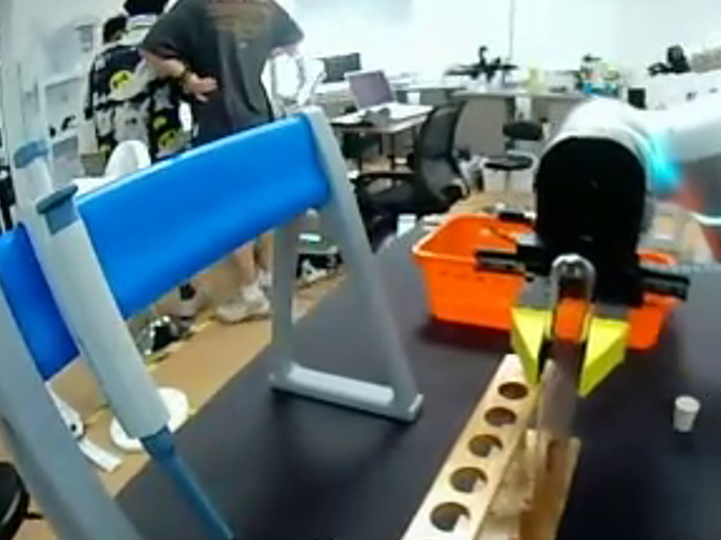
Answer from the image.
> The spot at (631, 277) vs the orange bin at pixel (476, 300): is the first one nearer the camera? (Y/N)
Y.
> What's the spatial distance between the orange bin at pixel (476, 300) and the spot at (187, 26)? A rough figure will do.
Approximately 1.8 metres.
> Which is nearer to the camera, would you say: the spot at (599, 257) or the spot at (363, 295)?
The spot at (599, 257) is closer to the camera.
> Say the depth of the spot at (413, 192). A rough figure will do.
I'd say 2.5 metres.
